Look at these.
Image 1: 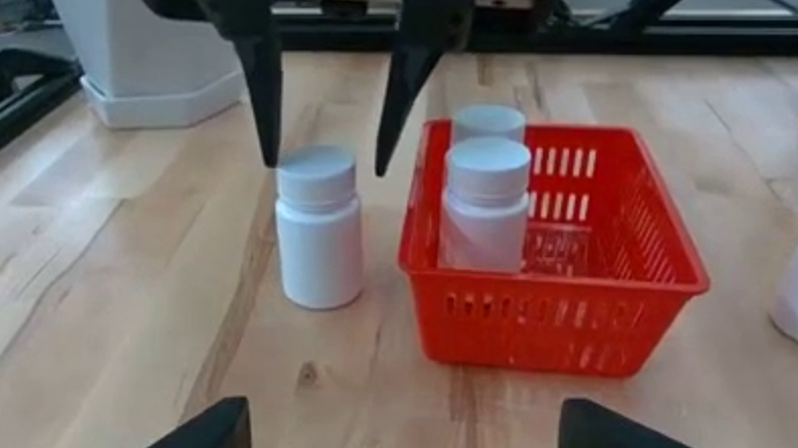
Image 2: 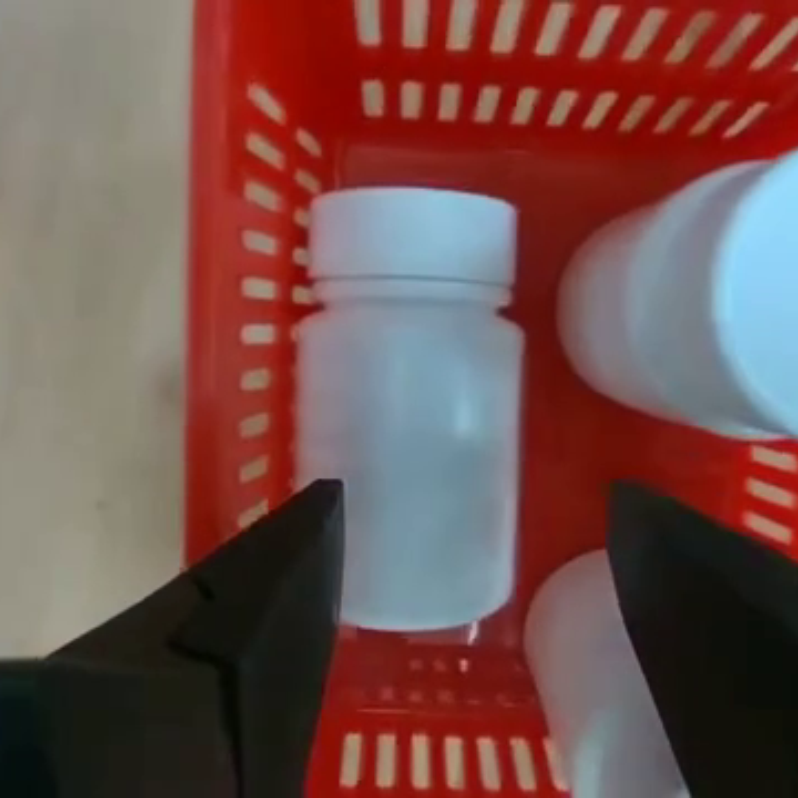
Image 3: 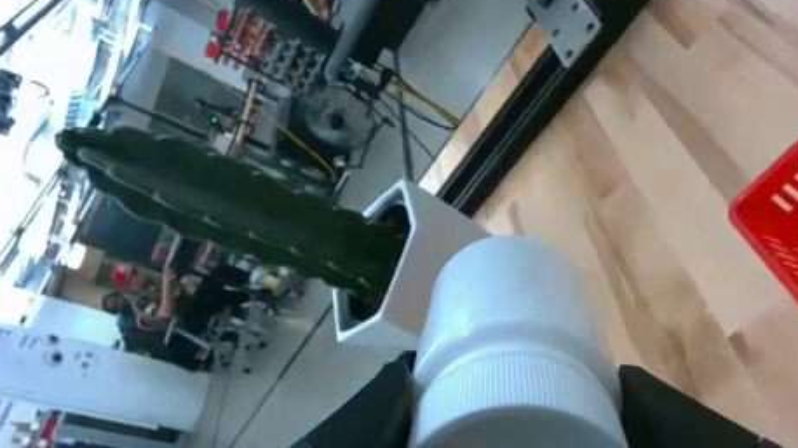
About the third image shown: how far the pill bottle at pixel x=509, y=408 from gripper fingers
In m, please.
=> 0.036 metres
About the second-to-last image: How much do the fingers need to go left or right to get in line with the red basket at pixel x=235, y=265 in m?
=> left: 0.037 metres
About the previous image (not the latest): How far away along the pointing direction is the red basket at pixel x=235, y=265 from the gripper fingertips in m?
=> 0.006 metres
